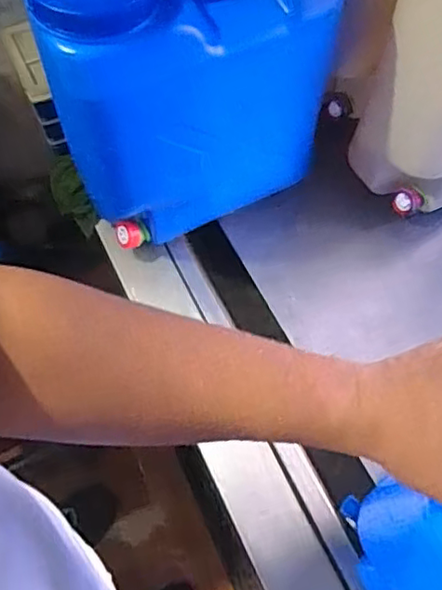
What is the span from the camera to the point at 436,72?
0.625 metres

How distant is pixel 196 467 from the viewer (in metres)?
1.430

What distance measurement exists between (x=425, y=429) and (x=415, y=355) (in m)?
0.046

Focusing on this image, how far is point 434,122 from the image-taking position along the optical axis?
2.225ft

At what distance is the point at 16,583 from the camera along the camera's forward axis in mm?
372

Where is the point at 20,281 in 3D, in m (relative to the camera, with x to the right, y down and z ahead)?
(-0.113, -0.010, 0.334)

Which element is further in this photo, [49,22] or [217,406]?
[49,22]

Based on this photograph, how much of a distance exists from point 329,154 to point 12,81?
0.553m

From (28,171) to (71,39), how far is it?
65.8cm

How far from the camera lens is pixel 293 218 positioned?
91.7cm

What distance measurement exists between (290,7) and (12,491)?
1.702 ft

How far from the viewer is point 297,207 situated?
928 mm

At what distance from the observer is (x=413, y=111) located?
689 mm

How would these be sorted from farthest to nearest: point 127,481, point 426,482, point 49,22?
1. point 127,481
2. point 49,22
3. point 426,482

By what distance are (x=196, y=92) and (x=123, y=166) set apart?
126 millimetres

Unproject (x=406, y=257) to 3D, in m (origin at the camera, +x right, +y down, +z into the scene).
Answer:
(0.272, -0.060, 0.862)

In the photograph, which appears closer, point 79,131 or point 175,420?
point 175,420

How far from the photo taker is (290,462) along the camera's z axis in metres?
0.766

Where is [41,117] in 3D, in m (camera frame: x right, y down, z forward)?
(-0.273, -0.271, 0.857)

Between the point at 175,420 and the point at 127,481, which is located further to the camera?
the point at 127,481

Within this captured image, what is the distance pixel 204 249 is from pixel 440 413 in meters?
0.619

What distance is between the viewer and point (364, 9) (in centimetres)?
77.7

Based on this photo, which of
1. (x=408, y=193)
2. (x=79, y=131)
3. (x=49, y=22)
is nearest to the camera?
(x=49, y=22)
